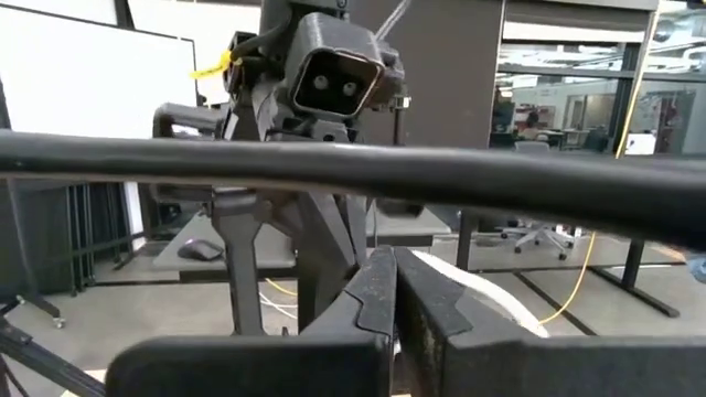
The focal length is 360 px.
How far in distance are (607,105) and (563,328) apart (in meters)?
2.516

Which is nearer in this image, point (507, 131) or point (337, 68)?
point (337, 68)

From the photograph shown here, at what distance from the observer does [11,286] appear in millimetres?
2137

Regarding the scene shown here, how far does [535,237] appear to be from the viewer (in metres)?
3.557

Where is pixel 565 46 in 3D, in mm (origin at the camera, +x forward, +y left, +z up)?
(3404, -1981, 1469)

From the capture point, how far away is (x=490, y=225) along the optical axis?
3.790 m

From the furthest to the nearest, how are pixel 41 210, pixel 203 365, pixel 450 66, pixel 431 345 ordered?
pixel 450 66 → pixel 41 210 → pixel 431 345 → pixel 203 365

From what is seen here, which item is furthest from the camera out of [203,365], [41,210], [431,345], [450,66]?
[450,66]

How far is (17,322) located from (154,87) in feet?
5.691

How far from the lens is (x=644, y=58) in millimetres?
3295

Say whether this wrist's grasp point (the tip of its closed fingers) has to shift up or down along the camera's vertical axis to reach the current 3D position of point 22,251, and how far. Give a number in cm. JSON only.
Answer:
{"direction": "down", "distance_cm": 29.4}

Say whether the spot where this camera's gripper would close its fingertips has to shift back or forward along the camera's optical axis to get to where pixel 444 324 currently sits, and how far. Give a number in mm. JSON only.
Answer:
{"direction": "back", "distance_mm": 48}

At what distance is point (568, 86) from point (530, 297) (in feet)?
7.328

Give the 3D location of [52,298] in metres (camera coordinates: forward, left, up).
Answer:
(2.325, 2.033, -0.656)

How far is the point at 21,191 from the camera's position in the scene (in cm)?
206.6

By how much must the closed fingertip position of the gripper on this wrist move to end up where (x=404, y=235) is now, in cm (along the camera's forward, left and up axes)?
(84.2, -10.8, -7.9)

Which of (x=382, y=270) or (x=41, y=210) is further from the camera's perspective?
(x=41, y=210)

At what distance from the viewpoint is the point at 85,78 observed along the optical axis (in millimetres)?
2241

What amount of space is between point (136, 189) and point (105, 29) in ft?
3.865

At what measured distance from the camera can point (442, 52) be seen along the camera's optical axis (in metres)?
2.858

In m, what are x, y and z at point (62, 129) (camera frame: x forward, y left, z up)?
(2.171, 1.837, 0.428)

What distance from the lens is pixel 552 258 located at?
327.1cm

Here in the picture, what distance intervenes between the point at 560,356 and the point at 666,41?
15.335ft

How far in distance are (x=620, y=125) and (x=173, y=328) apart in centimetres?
431.0

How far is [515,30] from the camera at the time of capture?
10.460 feet

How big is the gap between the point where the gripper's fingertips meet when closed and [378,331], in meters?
0.051

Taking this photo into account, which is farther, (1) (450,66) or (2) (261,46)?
(1) (450,66)
